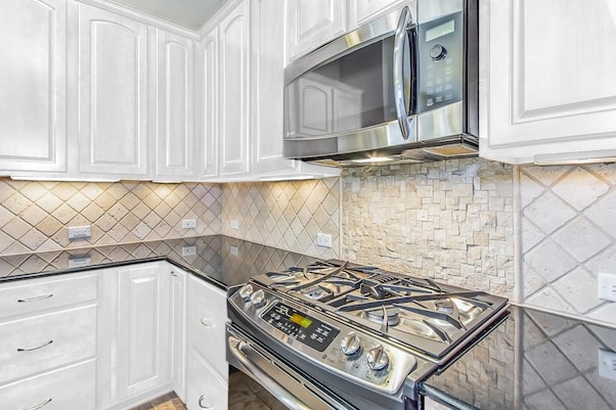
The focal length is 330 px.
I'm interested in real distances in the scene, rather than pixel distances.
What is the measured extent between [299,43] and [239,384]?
55.4 inches

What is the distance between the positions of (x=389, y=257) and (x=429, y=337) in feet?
2.11

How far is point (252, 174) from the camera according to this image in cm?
174

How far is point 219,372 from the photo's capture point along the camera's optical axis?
1.52 metres

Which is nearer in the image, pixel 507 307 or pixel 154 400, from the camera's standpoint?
pixel 507 307

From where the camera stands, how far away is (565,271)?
101cm

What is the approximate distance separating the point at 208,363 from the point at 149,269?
2.23 ft

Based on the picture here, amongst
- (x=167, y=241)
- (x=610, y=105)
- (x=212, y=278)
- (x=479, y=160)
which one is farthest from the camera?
(x=167, y=241)

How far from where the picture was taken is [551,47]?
745 millimetres

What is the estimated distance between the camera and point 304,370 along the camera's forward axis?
935mm

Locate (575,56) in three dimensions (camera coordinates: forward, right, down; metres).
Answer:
(0.71, 0.58, -0.32)

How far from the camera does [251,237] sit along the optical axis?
241 cm

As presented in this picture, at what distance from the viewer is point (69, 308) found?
5.55ft

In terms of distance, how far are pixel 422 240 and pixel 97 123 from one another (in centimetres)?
193

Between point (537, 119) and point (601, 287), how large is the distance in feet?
1.87

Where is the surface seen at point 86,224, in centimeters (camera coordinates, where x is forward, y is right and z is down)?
(218, -148, 13)

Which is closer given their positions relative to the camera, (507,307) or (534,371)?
(534,371)

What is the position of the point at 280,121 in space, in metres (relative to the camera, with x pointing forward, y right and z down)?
(1.52, -0.13, -0.39)

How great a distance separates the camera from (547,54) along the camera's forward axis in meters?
0.75

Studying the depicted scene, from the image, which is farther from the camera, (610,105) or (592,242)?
(592,242)

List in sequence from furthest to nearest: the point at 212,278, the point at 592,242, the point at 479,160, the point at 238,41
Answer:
the point at 238,41, the point at 212,278, the point at 479,160, the point at 592,242

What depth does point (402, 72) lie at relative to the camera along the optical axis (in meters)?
0.94

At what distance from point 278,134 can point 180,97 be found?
1.12m
